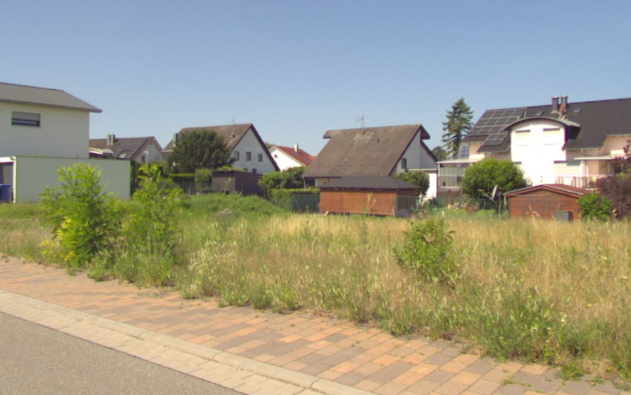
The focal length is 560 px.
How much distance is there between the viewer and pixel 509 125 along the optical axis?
52501mm

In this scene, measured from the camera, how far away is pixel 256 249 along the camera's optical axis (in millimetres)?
8999

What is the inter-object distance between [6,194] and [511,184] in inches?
1157

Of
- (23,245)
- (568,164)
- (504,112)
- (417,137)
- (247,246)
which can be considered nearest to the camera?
(247,246)

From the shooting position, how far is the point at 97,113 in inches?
1364

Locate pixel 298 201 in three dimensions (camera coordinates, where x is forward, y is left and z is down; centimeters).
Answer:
(4365, 135, 25)

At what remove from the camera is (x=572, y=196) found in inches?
1245

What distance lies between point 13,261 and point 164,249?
12.2ft

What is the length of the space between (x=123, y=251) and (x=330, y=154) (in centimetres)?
5976

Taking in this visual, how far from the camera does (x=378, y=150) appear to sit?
64646mm

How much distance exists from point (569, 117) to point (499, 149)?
728cm

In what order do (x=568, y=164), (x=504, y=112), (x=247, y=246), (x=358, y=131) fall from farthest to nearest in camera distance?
(x=358, y=131)
(x=504, y=112)
(x=568, y=164)
(x=247, y=246)

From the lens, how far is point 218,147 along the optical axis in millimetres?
65202

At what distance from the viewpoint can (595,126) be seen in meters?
50.5

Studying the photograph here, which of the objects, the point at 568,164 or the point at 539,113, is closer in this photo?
the point at 568,164

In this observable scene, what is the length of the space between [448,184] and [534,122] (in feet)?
30.6

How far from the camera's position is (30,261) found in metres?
9.65

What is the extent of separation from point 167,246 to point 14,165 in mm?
24656

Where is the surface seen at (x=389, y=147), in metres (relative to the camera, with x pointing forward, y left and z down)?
(63.77, -8.35, -5.51)

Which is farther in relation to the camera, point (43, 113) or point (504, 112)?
point (504, 112)

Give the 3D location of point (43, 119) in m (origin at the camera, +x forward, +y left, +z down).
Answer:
(32.40, 16.30, -4.56)

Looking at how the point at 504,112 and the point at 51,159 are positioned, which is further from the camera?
the point at 504,112

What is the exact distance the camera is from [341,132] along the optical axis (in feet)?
235
